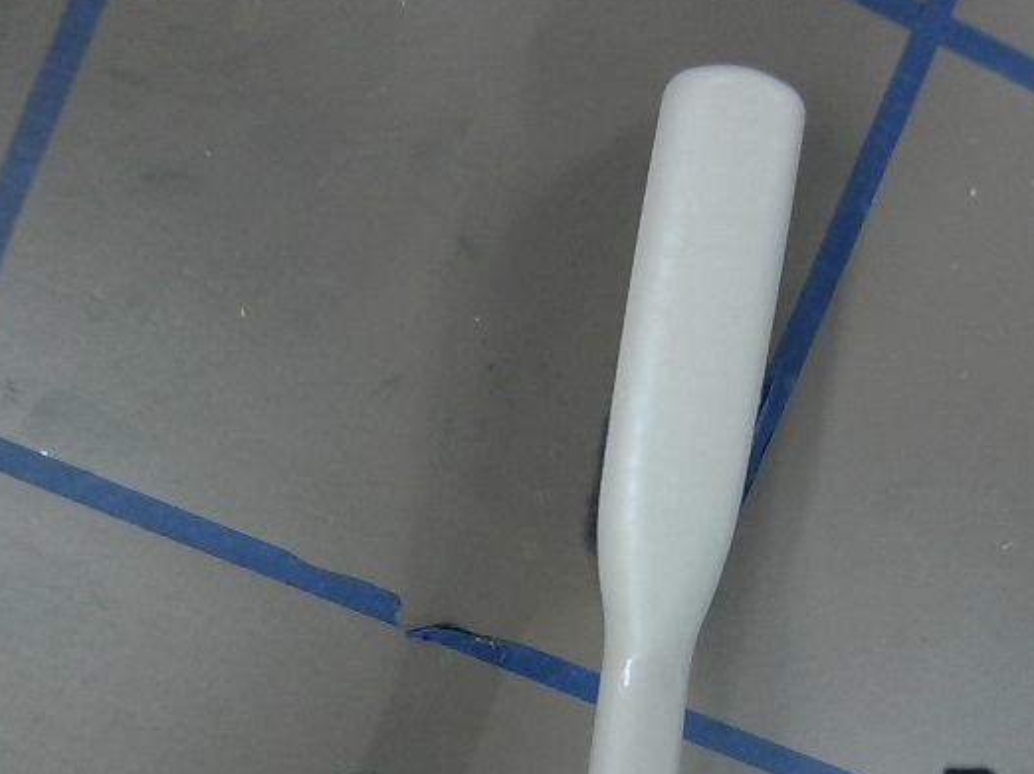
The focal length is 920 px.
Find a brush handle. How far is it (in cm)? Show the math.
Pixel: (731, 123)
Endpoints: (600, 492), (735, 514)
Apparent size = √((735 - 600)² + (514 - 492)²) = 137 px
Physical size ≈ 3.6 cm
Distance from the camera = focal length × physical size / apparent size = 920 × 3.6 / 137 = 24.2 cm
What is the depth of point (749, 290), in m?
0.238
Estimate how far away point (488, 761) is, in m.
0.297
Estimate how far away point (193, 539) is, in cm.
28.4
